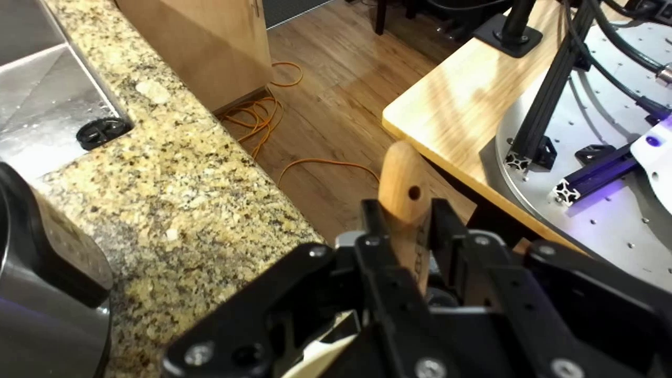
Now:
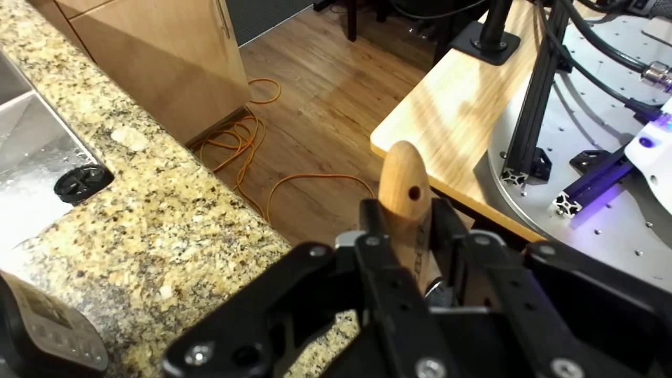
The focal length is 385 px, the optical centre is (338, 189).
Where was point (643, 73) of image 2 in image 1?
[658, 73]
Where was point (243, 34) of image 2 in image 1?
[273, 17]
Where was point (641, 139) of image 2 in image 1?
[648, 138]
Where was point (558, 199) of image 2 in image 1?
[559, 187]
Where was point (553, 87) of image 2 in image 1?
[569, 83]
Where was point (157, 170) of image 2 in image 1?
[176, 123]
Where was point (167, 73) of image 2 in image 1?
[194, 44]
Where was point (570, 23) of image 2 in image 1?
[594, 24]
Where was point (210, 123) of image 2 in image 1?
[230, 99]
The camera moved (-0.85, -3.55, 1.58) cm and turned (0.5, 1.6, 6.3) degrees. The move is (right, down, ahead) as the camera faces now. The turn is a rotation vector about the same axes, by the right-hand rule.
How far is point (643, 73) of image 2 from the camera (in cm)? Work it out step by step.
Match in image 1: (658, 73)
Lens distortion: small
Corrected for the turn = (658, 73) rotated by (-0.5, -1.6, -6.3) degrees = (625, 46)
Disparity in y = 46 - 73 = -27 px
Pixels from centre = 46 - 189 = -143 px
Depth = (focal length * move down - pixels from centre * move ahead) / disparity = (385 * (-3.55) - (-143) * 1.58) / (-27) = (-1366.75 - (-225.94)) / (-27) = -1140.81 / (-27) = 42.3 cm
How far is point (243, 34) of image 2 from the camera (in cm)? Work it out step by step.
Match in image 1: (273, 17)
Lens distortion: small
Corrected for the turn = (273, 17) rotated by (-0.5, -1.6, -6.3) degrees = (244, 29)
Disparity in y = 29 - 34 = -5 px, too small to triangulate
Estimated depth ~ 209.5 cm
